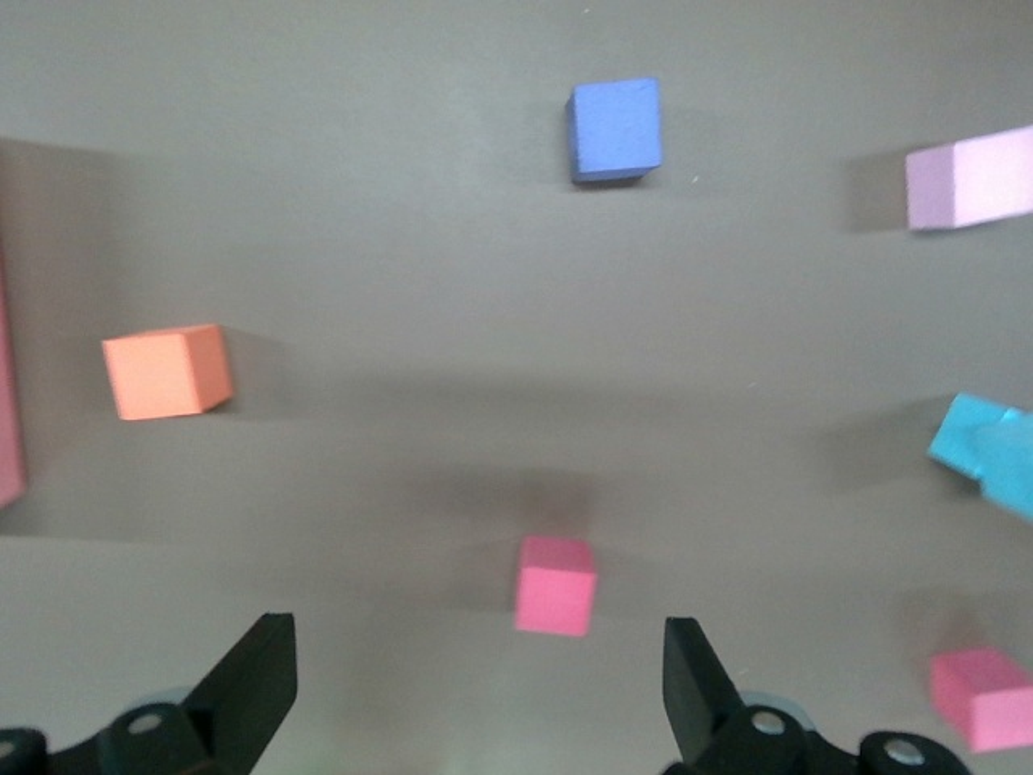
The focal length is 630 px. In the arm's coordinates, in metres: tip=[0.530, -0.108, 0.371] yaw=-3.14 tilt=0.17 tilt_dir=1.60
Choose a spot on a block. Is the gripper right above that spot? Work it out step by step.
Block: at (170, 372)
Where the gripper would land: (506, 355)
Error right in the picture ≈ -0.252 m
Error up in the picture ≈ 0.004 m
Picture right, in the arm's axes = (cos(yaw), sin(yaw)) = (cos(-3.14), sin(-3.14)) = (-1.000, -0.002)
Picture up, in the arm's axes = (-sin(yaw), cos(yaw)) = (0.002, -1.000)
Move = error right * picture right + error up * picture up = -0.252 * (-1.000, -0.002) + 0.004 * (0.002, -1.000) = (0.252, -0.003) m
Goal = tip + move = (0.530, -0.108) + (0.252, -0.003) = (0.782, -0.111) m
Length of the move = sqrt(0.252^2 + (-0.003)^2) = 0.252 m
Lined up (within 0.02 m)? 0.252 >= 0.02, so no
